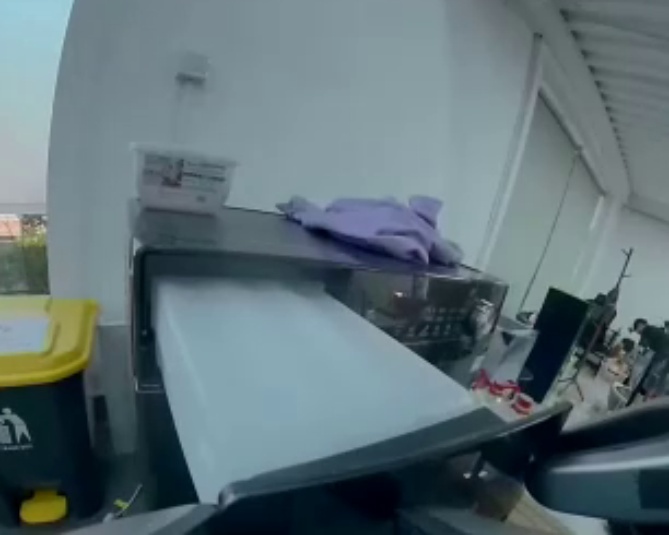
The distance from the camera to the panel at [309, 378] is 5.3 inches.
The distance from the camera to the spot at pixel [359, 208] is 20.7 inches.
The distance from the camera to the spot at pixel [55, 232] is 29.5 inches.
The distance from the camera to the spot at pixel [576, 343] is 101.5 inches.
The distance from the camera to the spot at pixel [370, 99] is 51.1 inches.
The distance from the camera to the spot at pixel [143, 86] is 32.2 inches.
